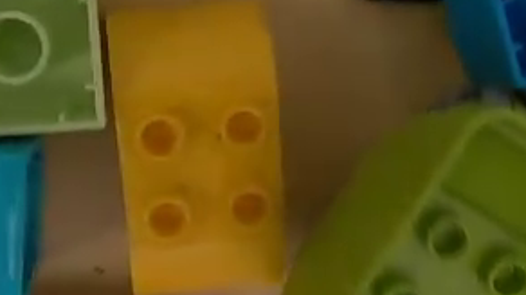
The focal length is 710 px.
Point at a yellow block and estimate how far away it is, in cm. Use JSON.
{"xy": [191, 67], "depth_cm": 13.9}
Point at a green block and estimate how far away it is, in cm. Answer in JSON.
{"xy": [11, 40], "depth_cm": 13.5}
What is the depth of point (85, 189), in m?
0.16
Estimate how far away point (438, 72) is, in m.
0.16
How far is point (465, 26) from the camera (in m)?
0.14
